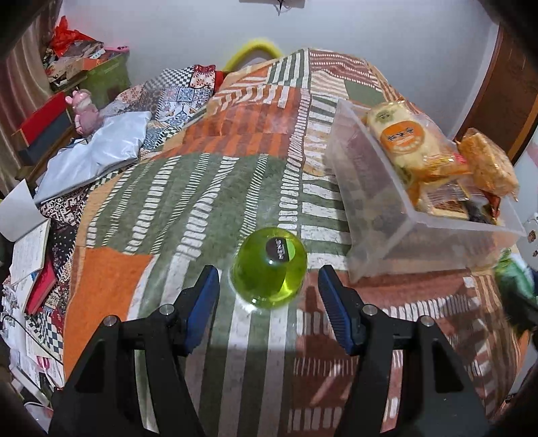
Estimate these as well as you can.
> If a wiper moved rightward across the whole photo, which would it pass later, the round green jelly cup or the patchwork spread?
the round green jelly cup
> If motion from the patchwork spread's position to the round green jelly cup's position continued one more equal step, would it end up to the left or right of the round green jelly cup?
right
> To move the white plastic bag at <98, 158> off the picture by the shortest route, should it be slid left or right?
left
